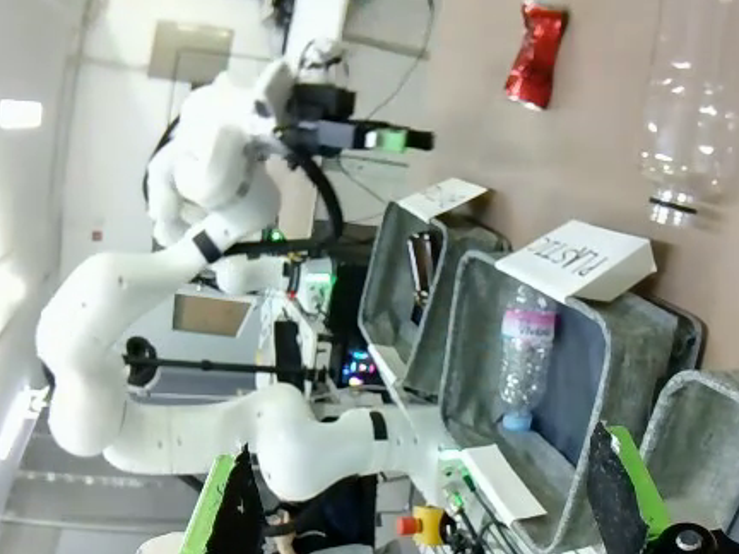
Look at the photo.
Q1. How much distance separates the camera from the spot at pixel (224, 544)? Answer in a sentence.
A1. That's 4.6 in.

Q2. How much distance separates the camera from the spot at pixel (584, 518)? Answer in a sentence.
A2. That's 18.5 in.

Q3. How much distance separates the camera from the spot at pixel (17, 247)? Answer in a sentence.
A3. That's 159.5 in.

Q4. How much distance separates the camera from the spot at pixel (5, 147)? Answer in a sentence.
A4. That's 142.6 in.

